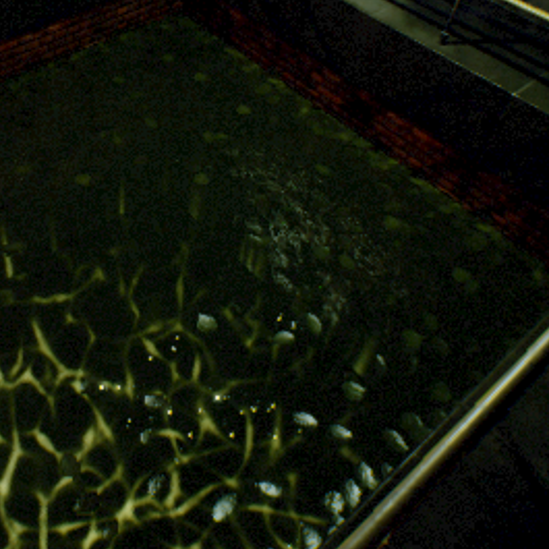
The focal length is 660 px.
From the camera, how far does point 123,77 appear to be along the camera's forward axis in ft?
20.5

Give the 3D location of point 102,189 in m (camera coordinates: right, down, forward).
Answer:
(-2.24, -1.10, 8.38)

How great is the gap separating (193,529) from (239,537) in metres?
0.48

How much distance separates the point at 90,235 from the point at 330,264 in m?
3.28

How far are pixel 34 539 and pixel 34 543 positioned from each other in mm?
40

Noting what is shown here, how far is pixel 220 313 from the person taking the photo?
8.97 metres

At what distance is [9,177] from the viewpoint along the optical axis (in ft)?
22.7

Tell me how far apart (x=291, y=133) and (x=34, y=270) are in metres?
3.82

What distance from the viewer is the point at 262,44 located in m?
6.51

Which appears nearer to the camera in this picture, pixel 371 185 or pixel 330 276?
pixel 371 185

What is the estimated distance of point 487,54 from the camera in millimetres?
5255

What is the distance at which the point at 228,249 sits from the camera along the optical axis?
358 inches

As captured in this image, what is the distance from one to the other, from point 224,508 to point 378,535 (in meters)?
2.67

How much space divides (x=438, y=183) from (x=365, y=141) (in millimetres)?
728

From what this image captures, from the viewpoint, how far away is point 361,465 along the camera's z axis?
4493mm

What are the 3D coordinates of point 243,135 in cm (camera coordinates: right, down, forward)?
(-36, -160, 754)

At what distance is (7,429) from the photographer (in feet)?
25.8

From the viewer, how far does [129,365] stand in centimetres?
869

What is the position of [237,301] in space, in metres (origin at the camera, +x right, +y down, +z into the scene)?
(-0.54, 0.29, 8.97)
